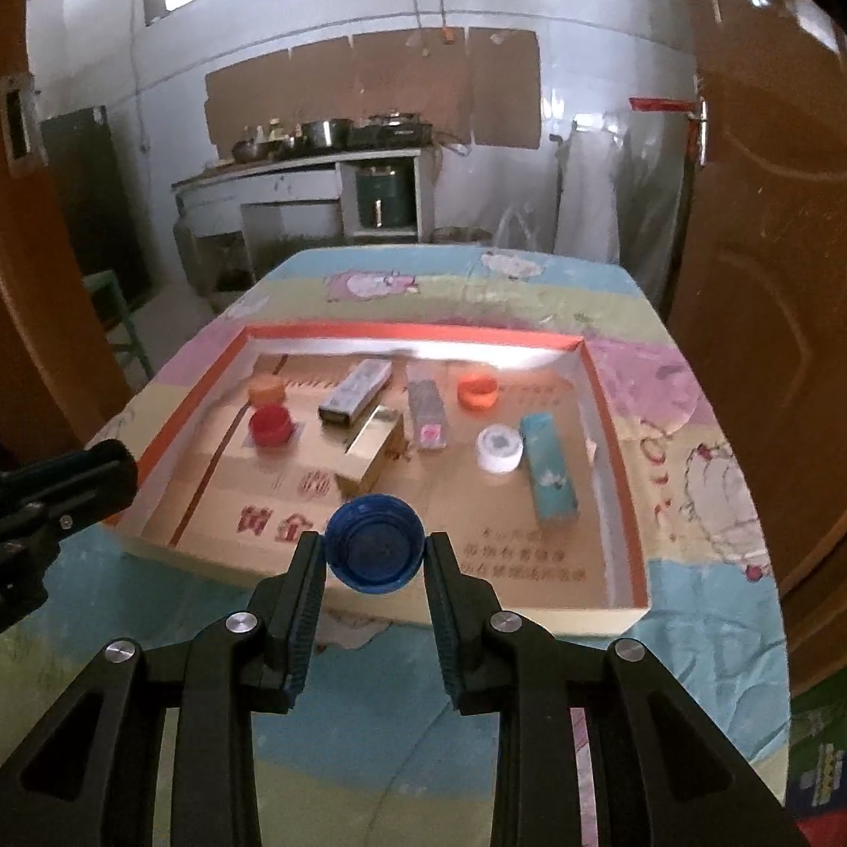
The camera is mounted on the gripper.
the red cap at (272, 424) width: 2.9 centimeters
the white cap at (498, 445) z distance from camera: 24.1 centimeters
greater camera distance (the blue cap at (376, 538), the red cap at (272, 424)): the red cap
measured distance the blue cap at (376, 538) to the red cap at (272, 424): 17.3 centimeters
